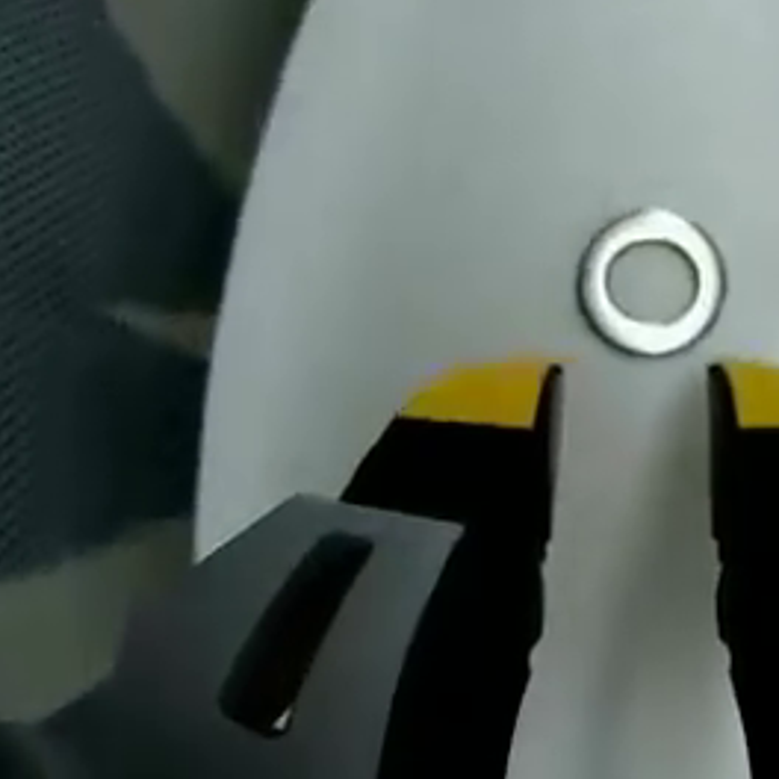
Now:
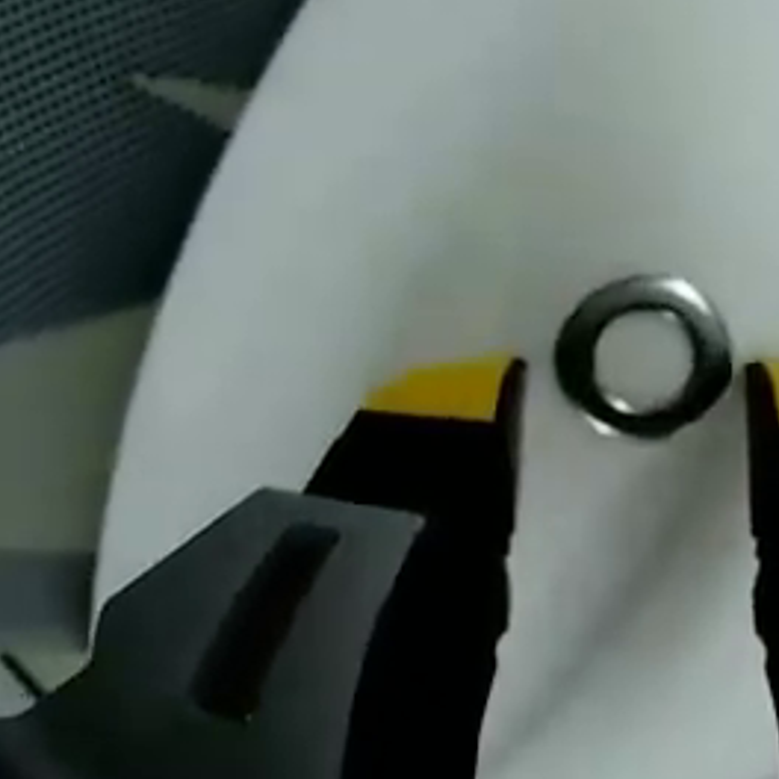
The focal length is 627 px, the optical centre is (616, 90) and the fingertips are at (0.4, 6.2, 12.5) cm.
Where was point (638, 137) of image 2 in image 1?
[576, 124]
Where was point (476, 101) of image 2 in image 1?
[441, 144]
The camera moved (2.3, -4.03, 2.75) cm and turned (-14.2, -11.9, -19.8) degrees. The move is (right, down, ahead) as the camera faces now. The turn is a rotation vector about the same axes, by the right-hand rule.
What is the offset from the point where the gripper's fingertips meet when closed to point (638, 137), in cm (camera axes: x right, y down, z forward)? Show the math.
In image 1: (576, 124)
Lens distortion: small
With the camera's turn undone = (576, 124) rotated by (14.2, 11.9, 19.8) degrees = (723, -24)
Parallax in y = -24 - 137 = -161 px
Pixels from centre = -24 - 90 = -114 px
Depth = (focal length * move down - pixels from centre * move ahead) / parallax = (627 * (-4.03) - (-114) * 2.75) / (-161) = (-2526.81 - (-313.5)) / (-161) = -2213.31 / (-161) = 13.7 cm
Right of the camera = (x - centre x) * depth / focal length = (638 - 616) * 13.7 / 627 = 0.5 cm
Down from the camera = (y - centre y) * depth / focal length = (137 - 90) * 13.7 / 627 = 1.0 cm
From the fingertips = (right, down, depth) - fingertips = (0.5, 1.0, 13.7) - (0.4, 6.2, 12.5) = (0.1, -5.2, 1.2) cm
Between the fingers? no
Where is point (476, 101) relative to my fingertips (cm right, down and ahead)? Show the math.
In image 1: (441, 144)
Lens distortion: small
With the camera's turn undone = (441, 144) rotated by (14.2, 11.9, 19.8) degrees = (591, -49)
Parallax in y = -49 - 101 = -150 px
Pixels from centre = -49 - 90 = -139 px
Depth = (focal length * move down - pixels from centre * move ahead) / parallax = (627 * (-4.03) - (-139) * 2.75) / (-150) = (-2526.81 - (-382.25)) / (-150) = -2144.56 / (-150) = 14.3 cm
Right of the camera = (x - centre x) * depth / focal length = (476 - 616) * 14.3 / 627 = -3.2 cm
Down from the camera = (y - centre y) * depth / focal length = (101 - 90) * 14.3 / 627 = 0.3 cm
From the fingertips = (right, down, depth) - fingertips = (-3.2, 0.3, 14.3) - (0.4, 6.2, 12.5) = (-3.6, -5.9, 1.8) cm
Between the fingers? no
